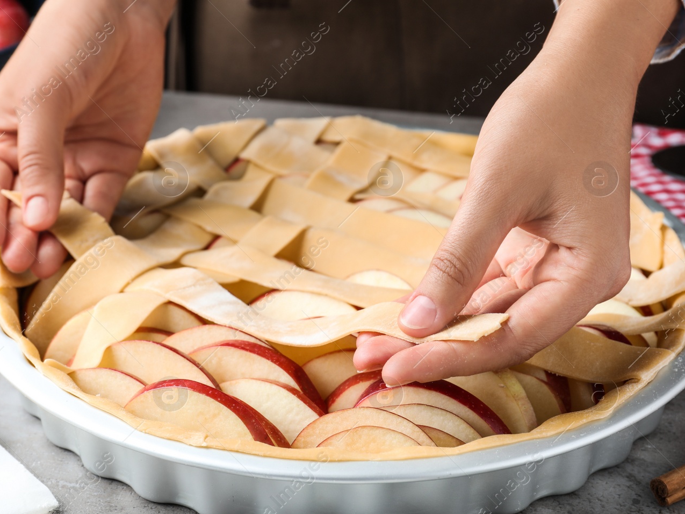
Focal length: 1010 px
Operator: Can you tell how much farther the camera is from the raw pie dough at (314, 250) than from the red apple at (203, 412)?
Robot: 4.7 in.
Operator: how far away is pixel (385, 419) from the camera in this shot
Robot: 13.6 in.
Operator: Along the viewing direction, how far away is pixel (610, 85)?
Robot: 14.2 in.
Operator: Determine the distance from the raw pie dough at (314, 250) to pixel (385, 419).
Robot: 5.5 in.
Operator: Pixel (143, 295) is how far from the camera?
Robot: 16.1 in.
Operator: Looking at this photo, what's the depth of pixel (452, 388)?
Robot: 14.2 in.
